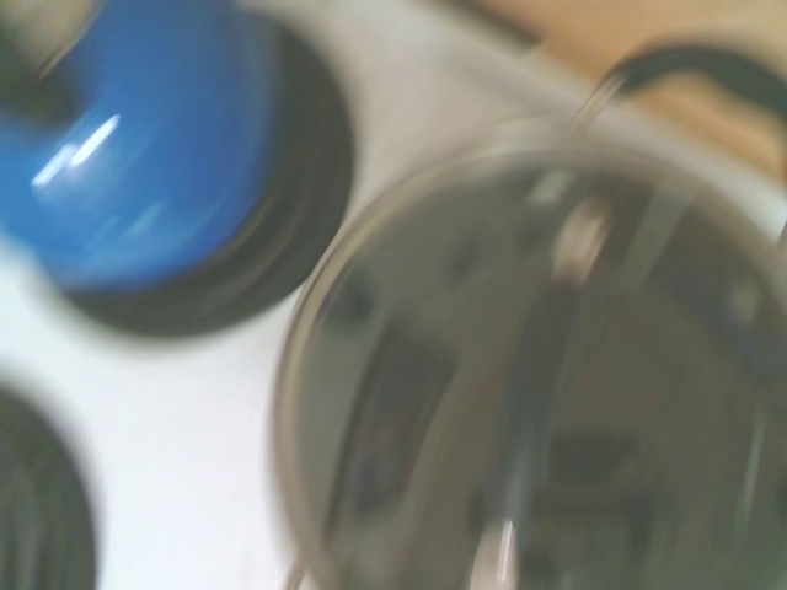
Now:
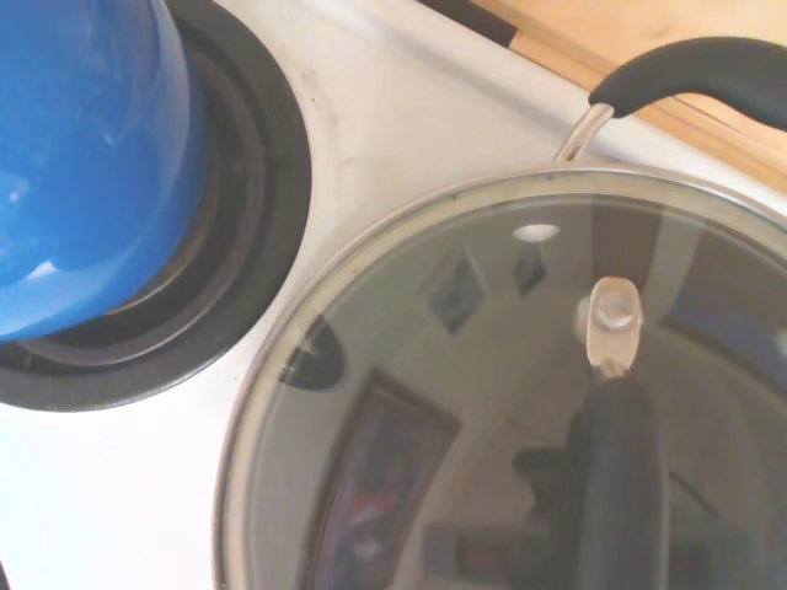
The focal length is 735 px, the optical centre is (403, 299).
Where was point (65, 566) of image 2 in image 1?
[162, 436]
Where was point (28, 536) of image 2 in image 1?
[135, 412]
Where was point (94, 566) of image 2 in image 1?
[183, 437]
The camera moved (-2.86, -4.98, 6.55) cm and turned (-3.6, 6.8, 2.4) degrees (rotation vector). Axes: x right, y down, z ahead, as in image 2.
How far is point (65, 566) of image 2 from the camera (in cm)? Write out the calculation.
Match in image 1: (162, 436)
Lens distortion: small
Without the rotation = (162, 436) rotated by (3.6, -6.8, -2.4) degrees = (69, 406)
Disparity in y = 406 − 566 = -160 px
Pixels from centre = 406 − 299 = 107 px
Depth = (focal length × move down − pixels from centre × move ahead) ÷ disparity = (735 × (-4.98) − 107 × 6.55) ÷ (-160) = (-3660.3 − 700.85) ÷ (-160) = -4361.15 ÷ (-160) = 27.3 cm
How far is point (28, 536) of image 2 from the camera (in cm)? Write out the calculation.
Match in image 1: (135, 412)
Lens distortion: small
Without the rotation = (135, 412) rotated by (3.6, -6.8, -2.4) degrees = (38, 383)
Disparity in y = 383 − 536 = -153 px
Pixels from centre = 383 − 299 = 84 px
Depth = (focal length × move down − pixels from centre × move ahead) ÷ disparity = (735 × (-4.98) − 84 × 6.55) ÷ (-153) = (-3660.3 − 550.2) ÷ (-153) = -4210.5 ÷ (-153) = 27.5 cm
